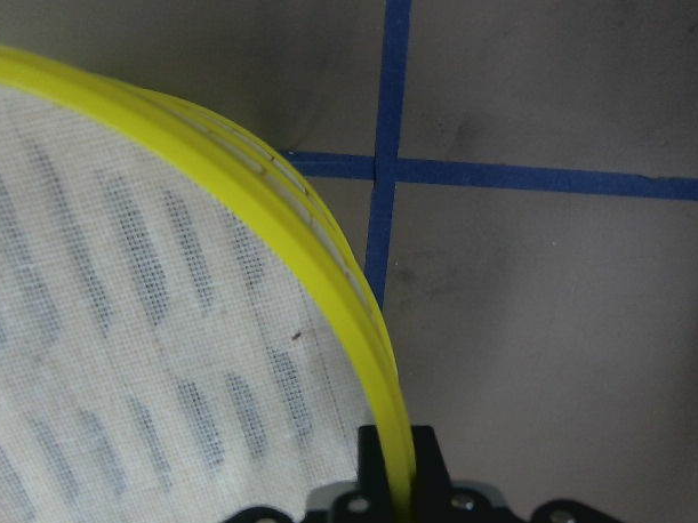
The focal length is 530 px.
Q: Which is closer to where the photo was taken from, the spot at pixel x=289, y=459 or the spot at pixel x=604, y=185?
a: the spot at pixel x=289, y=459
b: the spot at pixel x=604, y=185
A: a
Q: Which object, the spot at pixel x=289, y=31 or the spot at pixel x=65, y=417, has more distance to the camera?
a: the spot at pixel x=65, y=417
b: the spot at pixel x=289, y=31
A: b
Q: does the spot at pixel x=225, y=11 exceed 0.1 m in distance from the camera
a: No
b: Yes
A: b
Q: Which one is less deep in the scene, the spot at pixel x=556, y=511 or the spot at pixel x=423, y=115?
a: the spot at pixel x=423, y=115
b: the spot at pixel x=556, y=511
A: b
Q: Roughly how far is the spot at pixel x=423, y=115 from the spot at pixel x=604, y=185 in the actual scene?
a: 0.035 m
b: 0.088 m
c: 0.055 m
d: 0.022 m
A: b
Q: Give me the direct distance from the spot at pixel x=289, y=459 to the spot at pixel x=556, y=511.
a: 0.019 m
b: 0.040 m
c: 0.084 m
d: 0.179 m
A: c
